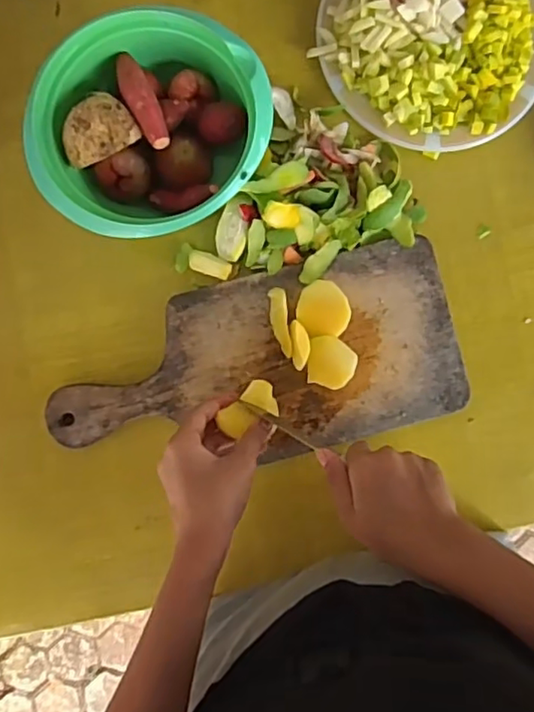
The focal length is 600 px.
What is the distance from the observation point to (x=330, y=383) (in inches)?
21.02

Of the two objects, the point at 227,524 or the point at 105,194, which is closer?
the point at 227,524

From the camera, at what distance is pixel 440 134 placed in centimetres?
52.9

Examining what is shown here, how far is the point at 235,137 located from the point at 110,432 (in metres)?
0.29

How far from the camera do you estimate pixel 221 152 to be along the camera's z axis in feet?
1.80

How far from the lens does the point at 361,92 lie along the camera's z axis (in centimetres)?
53.2

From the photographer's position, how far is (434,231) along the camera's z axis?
55.8 centimetres

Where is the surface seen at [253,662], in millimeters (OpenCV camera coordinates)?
(-5, 193, 406)

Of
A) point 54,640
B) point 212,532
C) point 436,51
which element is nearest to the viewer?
point 212,532

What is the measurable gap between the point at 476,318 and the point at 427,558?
0.24 meters

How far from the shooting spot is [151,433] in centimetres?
59.2

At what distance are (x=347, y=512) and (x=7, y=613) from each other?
1.115 ft

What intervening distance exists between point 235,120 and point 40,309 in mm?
252

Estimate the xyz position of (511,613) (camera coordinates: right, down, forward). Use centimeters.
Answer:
(16.1, 16.7, 38.8)

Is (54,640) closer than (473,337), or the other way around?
(473,337)

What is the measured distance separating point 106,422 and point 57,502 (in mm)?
87

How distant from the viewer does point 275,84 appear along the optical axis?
1.829 feet

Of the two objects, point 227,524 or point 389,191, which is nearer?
point 227,524

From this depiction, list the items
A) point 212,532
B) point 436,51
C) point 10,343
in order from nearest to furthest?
1. point 212,532
2. point 436,51
3. point 10,343

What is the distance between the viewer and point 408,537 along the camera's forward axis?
0.43m

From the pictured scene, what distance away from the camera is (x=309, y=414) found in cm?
55.2

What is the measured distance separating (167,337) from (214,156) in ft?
0.56

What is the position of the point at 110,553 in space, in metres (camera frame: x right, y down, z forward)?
(-0.136, 0.174, 0.585)
